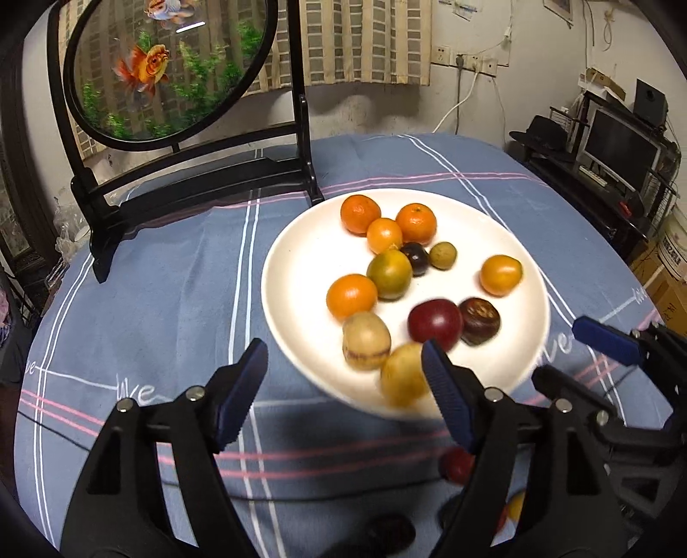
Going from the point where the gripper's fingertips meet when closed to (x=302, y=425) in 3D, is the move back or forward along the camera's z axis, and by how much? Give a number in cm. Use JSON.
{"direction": "forward", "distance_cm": 2.5}

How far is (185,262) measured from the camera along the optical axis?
0.266 m

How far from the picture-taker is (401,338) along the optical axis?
0.199 metres

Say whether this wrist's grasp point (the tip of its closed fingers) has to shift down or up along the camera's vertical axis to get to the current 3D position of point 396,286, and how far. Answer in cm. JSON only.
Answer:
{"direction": "up", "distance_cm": 2.3}

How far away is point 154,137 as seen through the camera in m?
0.241

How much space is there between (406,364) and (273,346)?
0.350ft

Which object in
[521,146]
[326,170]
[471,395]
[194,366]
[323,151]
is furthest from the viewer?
[521,146]

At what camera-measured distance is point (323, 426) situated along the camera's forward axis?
6.12 inches

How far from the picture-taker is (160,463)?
0.381 ft

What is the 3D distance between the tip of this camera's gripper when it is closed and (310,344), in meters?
0.065

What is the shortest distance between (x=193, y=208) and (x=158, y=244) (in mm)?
86

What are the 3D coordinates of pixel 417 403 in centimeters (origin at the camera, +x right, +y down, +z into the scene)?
(4.5, 8.0, 14.3)

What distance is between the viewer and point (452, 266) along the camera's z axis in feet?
0.820

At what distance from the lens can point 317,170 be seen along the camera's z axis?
15.67 inches

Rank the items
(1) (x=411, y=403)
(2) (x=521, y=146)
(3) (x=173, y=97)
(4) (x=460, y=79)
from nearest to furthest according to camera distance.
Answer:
1. (1) (x=411, y=403)
2. (3) (x=173, y=97)
3. (4) (x=460, y=79)
4. (2) (x=521, y=146)

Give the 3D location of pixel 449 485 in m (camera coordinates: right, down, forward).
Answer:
(0.070, 0.140, 0.120)

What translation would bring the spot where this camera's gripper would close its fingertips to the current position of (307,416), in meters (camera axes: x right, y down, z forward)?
(-0.024, 0.064, 0.030)

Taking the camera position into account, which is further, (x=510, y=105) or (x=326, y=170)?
(x=510, y=105)

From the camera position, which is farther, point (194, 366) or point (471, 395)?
point (194, 366)

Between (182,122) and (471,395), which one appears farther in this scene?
(182,122)

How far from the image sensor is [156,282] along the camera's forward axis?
9.72 inches

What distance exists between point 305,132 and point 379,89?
2.419ft

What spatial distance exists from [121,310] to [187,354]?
12.8cm

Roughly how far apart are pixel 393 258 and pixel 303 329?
0.090 metres

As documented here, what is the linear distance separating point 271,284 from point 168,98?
0.271m

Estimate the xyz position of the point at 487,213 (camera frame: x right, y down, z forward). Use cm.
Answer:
(18.8, -7.6, 30.2)

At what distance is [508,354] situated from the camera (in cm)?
17.3
